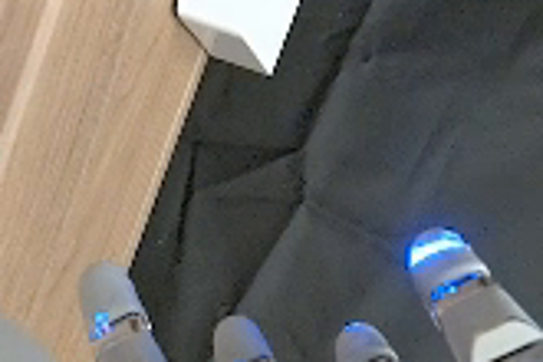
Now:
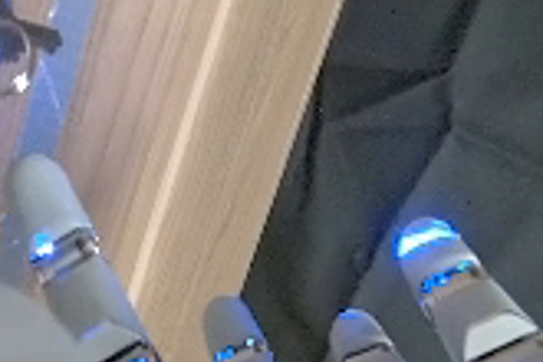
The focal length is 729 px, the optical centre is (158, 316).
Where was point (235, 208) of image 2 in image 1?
[81, 252]
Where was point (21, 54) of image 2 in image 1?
out of view
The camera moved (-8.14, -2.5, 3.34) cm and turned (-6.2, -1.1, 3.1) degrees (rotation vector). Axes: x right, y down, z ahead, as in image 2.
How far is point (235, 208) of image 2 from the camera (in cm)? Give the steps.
In image 1: (81, 252)
Lens distortion: small, but non-square pixels can throw off triangulation
Depth by eye ≈ 38.9 cm
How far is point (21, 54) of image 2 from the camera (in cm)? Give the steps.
In image 1: out of view, so can't triangulate
Depth by eye ≈ 17.8 cm
